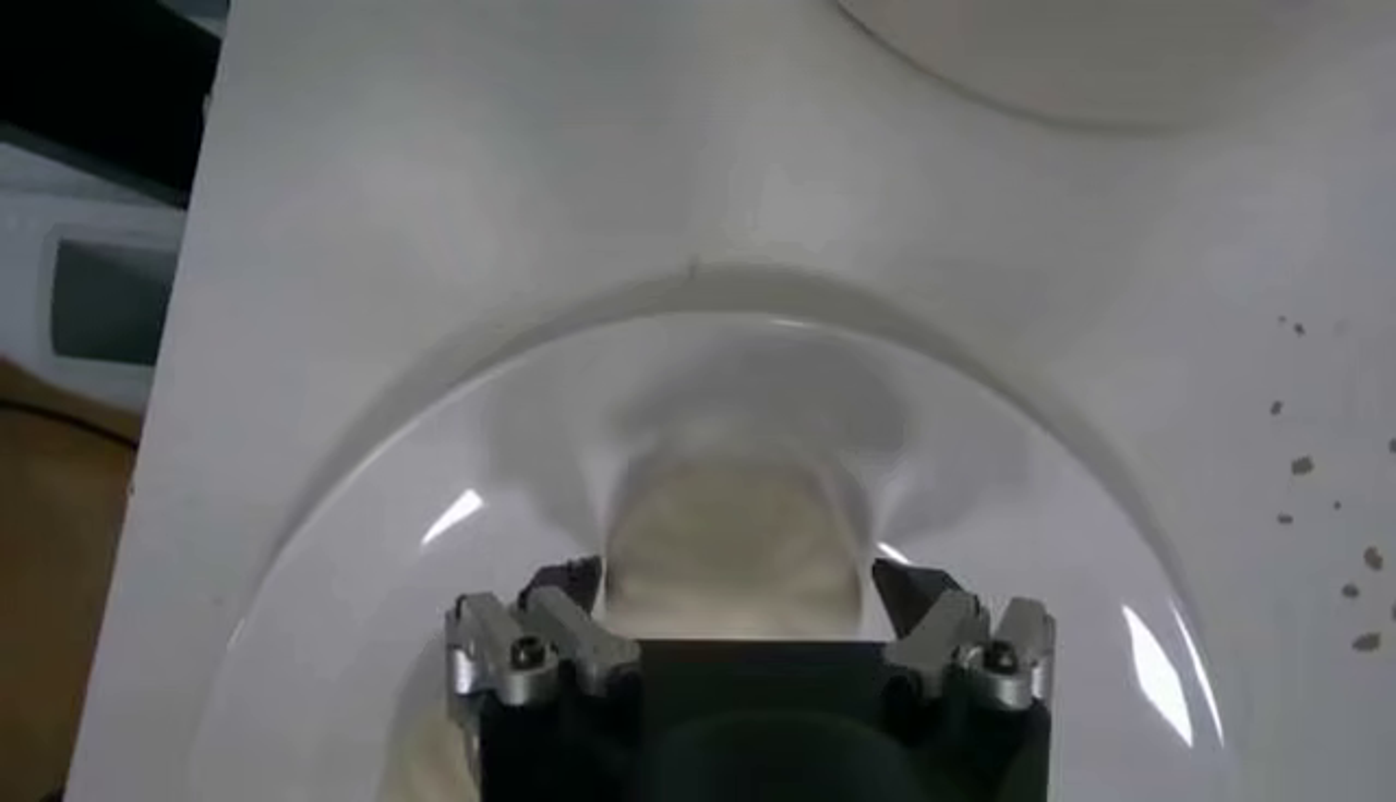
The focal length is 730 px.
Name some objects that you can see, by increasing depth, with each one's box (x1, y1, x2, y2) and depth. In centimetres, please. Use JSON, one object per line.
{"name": "beige round dough piece", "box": [380, 460, 862, 802], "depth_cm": 22.5}
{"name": "white plate", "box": [190, 314, 1235, 802], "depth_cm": 22.8}

